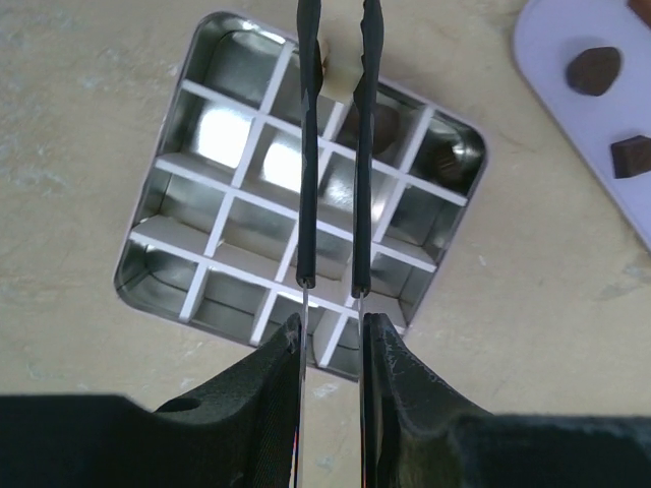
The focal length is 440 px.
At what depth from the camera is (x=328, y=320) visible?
0.291 metres

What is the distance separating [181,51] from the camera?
29.0cm

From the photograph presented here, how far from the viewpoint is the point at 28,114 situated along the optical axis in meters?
0.299

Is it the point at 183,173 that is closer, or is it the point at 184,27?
the point at 183,173

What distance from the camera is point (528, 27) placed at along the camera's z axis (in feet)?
0.931

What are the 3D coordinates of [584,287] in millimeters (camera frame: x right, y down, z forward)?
(208, 35, 332)

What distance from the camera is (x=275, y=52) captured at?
0.287 meters

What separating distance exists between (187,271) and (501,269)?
0.233m

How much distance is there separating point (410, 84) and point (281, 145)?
9.7 cm

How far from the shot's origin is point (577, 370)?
0.350 m

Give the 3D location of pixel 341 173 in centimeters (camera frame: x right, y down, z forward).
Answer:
(1.2, -4.8, 30.2)

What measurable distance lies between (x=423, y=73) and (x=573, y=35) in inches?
4.21

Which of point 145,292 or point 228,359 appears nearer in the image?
point 145,292

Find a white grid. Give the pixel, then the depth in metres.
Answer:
(234,193), 0.262 metres

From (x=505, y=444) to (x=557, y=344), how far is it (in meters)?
0.366

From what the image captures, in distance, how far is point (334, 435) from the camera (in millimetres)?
362

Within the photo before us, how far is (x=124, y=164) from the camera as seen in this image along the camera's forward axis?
0.307 metres

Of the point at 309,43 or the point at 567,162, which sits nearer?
the point at 309,43
